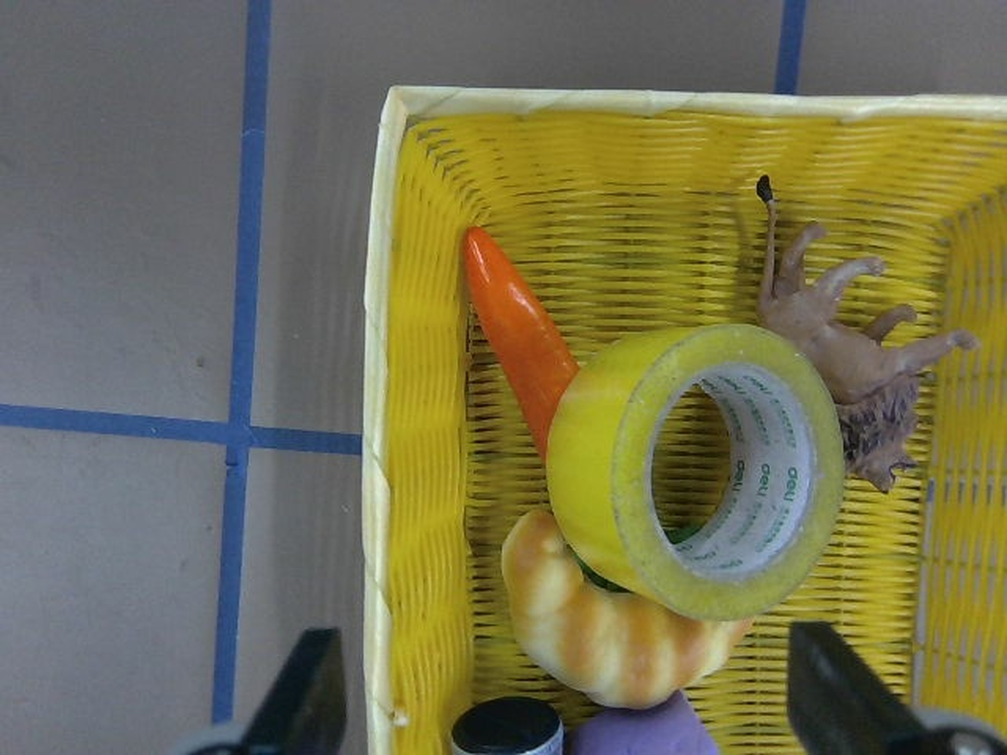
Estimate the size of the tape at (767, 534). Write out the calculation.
Physical size ≈ 11.7 cm
Edge pixels: (550, 488), (843, 461)
Size in pixels = √((843 − 550)² + (488 − 461)²) = 294 px
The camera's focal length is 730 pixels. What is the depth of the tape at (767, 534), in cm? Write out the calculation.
Distance from the camera = focal length × physical size / size in pixels = 730 × 11.7 / 294 = 29.1 cm
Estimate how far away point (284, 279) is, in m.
0.33
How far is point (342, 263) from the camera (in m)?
0.33
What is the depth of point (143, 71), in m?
0.32
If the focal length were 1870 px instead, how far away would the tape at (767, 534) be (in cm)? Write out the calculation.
Distance from the camera = focal length × physical size / size in pixels = 1870 × 11.7 / 294 = 74.4 cm
